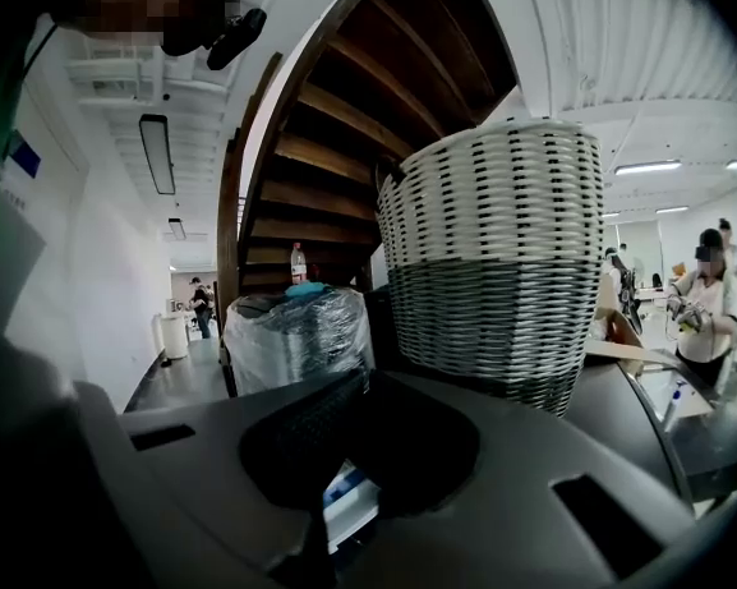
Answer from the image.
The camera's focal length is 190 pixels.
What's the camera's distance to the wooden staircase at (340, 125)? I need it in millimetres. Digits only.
830
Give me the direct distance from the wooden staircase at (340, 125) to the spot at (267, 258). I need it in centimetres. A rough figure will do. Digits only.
110
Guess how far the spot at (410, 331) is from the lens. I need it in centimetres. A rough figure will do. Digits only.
30
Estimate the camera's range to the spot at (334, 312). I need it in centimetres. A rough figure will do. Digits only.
75
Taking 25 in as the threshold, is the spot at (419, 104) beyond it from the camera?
yes
